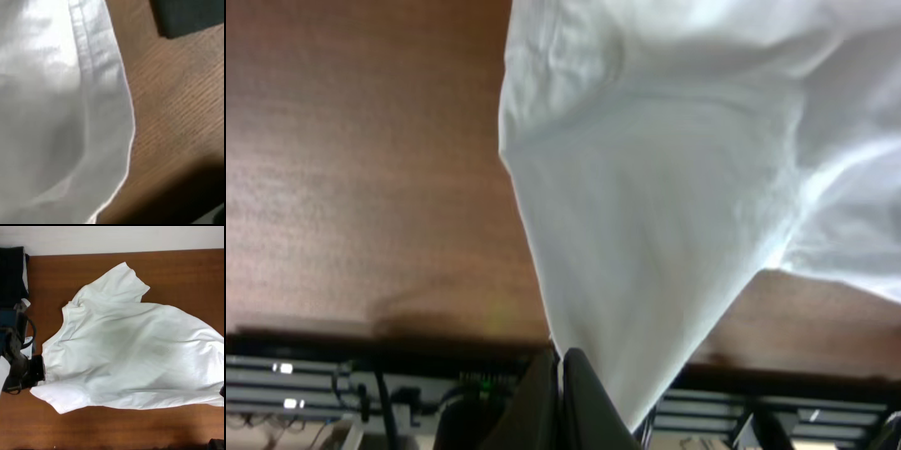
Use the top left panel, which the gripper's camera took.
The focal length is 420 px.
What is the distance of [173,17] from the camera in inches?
10.18

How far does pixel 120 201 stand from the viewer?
0.968ft

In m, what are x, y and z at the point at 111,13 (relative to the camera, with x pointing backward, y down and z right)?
(-0.258, -0.058, -0.002)

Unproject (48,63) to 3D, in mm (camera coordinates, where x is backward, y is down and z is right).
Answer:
(-255, -29, -39)

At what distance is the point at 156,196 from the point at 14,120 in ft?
0.366

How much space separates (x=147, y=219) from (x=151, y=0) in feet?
0.480

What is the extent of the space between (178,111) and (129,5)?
2.90 inches

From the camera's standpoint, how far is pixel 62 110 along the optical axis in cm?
26.0

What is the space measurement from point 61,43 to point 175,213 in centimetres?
14.2

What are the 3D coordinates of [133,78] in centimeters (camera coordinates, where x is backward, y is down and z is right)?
(-27.1, -2.1, 1.2)

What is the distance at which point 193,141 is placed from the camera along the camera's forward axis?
0.949 ft

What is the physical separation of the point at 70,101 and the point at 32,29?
49 millimetres

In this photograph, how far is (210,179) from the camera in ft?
0.982

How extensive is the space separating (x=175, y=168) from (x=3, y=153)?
11.5 centimetres

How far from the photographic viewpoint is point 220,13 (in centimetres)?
26.3

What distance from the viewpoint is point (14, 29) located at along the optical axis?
24.6 centimetres

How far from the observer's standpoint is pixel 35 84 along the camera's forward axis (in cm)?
25.6

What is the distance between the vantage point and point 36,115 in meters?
0.258
